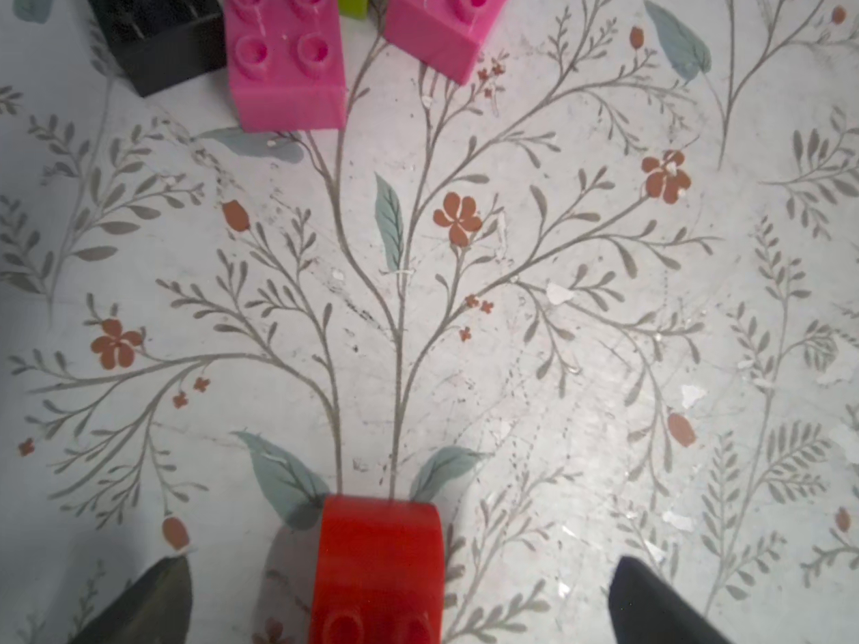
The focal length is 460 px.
If someone viewed this photo upside down, would the red lego brick at (375, 614) look higher than the black brick at (149, 5) to them? Yes
If this photo were flipped vertically, top to bottom, would the black brick at (149, 5) be on the right or left side of the red lego brick at (375, 614)? Left
Which is safer from a crop that removes the bottom part of the photo, the red lego brick at (375, 614) or the black brick at (149, 5)? The black brick
Nudging the black brick at (149, 5) so it sits further from the image's vertical centre line means moving it which way, left or right? Left
